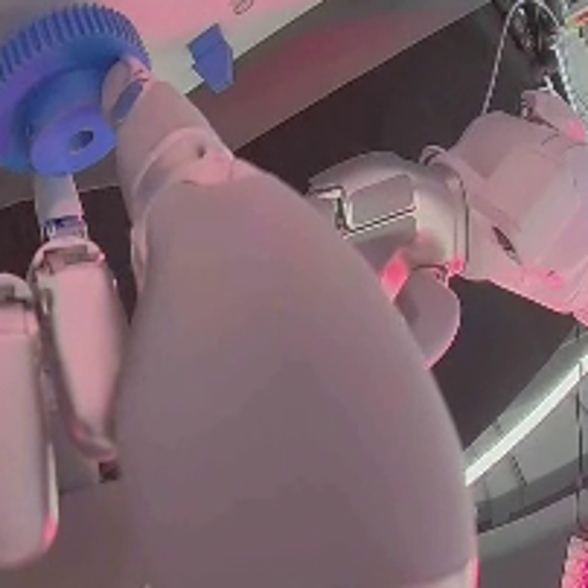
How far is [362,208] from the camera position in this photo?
21.4 cm

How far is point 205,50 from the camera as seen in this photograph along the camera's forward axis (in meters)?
0.19

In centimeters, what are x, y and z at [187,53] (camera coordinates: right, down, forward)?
(-5.7, -11.2, 20.5)

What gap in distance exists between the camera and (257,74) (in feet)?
1.05

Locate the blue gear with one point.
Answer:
[50,94]

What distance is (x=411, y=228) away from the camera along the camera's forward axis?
0.22m

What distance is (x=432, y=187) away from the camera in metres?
0.22

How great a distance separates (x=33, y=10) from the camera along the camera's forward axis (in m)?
0.10

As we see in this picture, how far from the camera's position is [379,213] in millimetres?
215

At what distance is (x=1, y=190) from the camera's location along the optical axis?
227mm
